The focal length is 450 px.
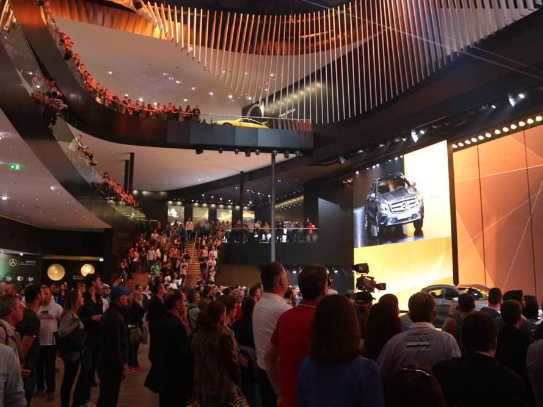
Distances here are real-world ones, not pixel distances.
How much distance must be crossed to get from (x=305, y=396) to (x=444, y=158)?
580 inches

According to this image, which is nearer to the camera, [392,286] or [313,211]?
[392,286]

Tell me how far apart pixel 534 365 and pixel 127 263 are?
61.5 ft

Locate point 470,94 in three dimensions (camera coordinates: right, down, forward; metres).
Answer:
(5.70, -3.13, 12.84)

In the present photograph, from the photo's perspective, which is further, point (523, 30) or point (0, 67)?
point (523, 30)

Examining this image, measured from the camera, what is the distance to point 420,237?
16139 mm

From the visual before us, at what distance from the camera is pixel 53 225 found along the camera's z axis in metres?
20.1

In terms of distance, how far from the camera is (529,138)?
12448 millimetres

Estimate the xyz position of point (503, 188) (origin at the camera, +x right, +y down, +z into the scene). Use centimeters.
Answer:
(681, -45, 1314)

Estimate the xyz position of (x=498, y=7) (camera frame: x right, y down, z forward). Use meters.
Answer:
(4.48, -3.87, 8.83)

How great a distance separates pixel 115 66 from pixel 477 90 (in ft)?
48.2

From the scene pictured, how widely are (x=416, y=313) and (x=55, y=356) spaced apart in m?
5.01

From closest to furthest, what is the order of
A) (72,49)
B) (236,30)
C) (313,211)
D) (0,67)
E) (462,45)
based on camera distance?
(0,67)
(462,45)
(236,30)
(72,49)
(313,211)

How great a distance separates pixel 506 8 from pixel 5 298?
9.58 m

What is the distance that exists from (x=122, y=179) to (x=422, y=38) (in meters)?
20.4

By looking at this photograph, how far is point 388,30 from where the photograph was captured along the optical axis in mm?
10989

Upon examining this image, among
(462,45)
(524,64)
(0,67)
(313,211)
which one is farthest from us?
(313,211)

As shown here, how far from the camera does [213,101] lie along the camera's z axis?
23982mm

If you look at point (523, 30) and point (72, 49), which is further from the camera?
point (72, 49)

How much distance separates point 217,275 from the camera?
21.3 metres

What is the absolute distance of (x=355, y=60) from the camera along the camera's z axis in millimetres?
15637

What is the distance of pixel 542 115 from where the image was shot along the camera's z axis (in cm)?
1222

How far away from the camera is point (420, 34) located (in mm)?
10268
